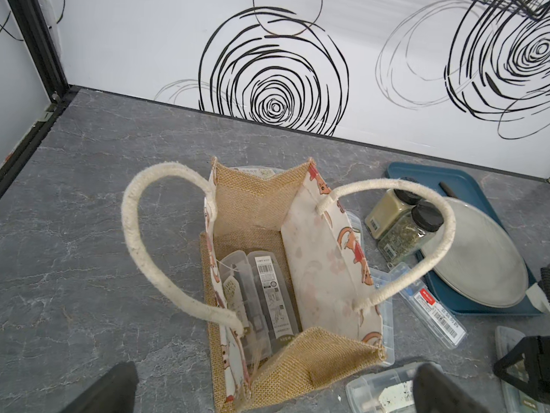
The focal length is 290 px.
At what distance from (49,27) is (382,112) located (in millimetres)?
664

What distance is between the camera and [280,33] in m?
0.531

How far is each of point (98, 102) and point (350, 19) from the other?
48.4cm

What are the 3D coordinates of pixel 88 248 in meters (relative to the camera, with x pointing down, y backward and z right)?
(0.052, -0.381, -0.248)

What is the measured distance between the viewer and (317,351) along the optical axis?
0.246 m

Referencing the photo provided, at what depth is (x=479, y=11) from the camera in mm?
500

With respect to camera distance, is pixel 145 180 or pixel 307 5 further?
pixel 307 5

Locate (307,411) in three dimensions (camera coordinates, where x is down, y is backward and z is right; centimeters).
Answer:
(22.0, -32.7, 3.7)

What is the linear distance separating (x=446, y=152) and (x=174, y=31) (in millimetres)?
651

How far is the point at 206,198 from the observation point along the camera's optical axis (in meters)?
0.274

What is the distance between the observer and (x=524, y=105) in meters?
0.619

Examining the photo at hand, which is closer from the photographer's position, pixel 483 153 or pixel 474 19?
pixel 474 19

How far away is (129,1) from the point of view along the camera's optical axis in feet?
1.630

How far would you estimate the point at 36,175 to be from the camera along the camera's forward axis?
42.5cm

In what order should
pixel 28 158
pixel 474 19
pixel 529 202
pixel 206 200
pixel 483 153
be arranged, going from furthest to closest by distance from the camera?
1. pixel 483 153
2. pixel 529 202
3. pixel 474 19
4. pixel 28 158
5. pixel 206 200

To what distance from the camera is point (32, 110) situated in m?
0.530

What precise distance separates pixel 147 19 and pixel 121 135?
199 millimetres

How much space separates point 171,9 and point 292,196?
0.392 metres

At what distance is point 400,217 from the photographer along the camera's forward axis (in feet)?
1.446

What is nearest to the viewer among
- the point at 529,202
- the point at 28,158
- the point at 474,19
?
the point at 28,158

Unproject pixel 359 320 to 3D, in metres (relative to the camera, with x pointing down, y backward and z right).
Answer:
(0.104, -0.278, 0.082)

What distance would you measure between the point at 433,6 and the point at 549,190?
53.3 centimetres
